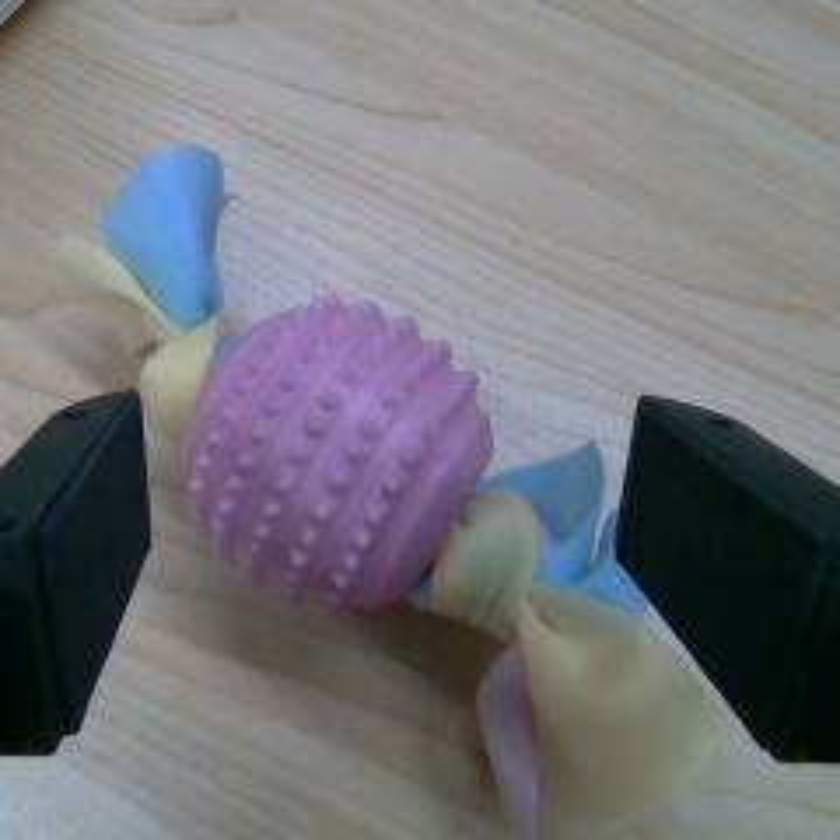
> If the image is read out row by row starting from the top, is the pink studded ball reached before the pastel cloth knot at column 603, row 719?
Yes
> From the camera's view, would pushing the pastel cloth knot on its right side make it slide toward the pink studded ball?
Yes
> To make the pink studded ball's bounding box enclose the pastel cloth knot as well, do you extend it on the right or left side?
Right
